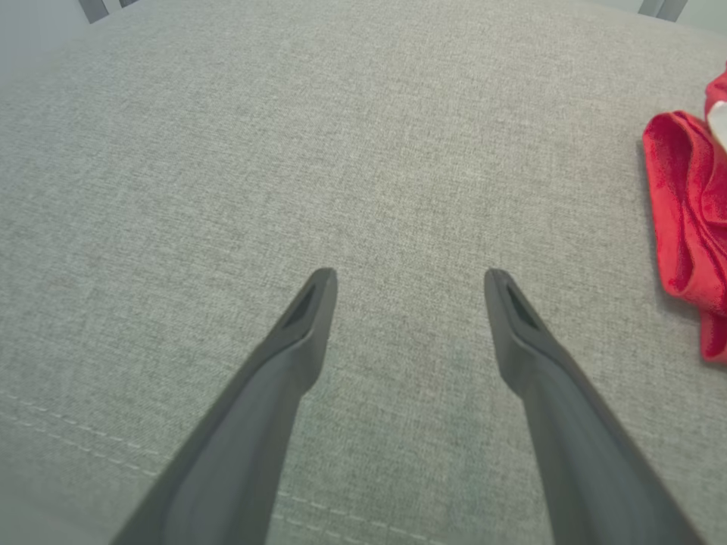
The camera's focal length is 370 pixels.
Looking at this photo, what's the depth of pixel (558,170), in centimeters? Approximately 16.5 cm.
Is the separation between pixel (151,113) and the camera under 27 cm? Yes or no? Yes.
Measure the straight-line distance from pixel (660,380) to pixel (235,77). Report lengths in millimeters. Approximately 248 mm.
